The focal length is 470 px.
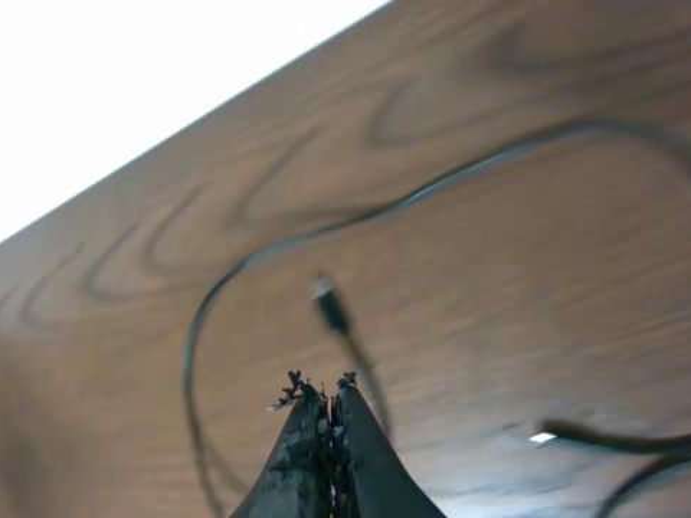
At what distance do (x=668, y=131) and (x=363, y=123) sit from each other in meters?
0.183

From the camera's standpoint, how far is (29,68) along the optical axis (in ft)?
1.009

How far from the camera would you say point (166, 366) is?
0.403m

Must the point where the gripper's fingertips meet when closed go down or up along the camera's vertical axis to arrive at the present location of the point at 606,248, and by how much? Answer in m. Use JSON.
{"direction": "up", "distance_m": 0.040}

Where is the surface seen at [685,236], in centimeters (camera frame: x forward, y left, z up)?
(25.5, -17.8, 1.2)

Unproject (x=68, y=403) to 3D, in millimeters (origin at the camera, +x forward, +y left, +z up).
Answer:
(456, 283, -148)

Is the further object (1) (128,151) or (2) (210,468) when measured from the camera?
(1) (128,151)

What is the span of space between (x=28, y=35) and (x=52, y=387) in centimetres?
35.3

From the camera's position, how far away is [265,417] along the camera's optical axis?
1.161 ft

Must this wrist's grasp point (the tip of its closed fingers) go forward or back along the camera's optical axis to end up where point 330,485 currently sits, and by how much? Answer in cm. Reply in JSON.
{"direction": "back", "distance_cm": 3.1}

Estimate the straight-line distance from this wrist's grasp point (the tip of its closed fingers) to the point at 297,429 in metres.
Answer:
0.016

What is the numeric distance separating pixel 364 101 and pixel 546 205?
0.146m

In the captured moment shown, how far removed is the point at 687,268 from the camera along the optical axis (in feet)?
0.830

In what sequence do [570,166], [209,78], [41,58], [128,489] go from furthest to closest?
1. [128,489]
2. [209,78]
3. [41,58]
4. [570,166]

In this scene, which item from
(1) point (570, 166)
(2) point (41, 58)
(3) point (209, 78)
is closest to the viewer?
(1) point (570, 166)

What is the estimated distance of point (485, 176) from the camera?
0.301 m

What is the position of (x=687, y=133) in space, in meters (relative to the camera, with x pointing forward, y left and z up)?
(0.259, -0.181, 0.067)

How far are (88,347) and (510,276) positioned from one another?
1.310 feet

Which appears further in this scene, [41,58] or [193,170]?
[193,170]

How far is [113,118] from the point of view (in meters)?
0.382

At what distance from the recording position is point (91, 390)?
0.442 meters

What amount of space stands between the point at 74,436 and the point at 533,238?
0.458 metres

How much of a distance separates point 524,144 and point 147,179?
0.331m

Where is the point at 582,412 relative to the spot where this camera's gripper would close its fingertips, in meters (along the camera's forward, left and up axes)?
(0.172, -0.137, -0.051)

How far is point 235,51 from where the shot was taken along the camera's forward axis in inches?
13.66

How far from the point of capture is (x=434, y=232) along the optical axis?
312 mm

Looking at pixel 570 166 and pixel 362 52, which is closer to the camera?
pixel 570 166
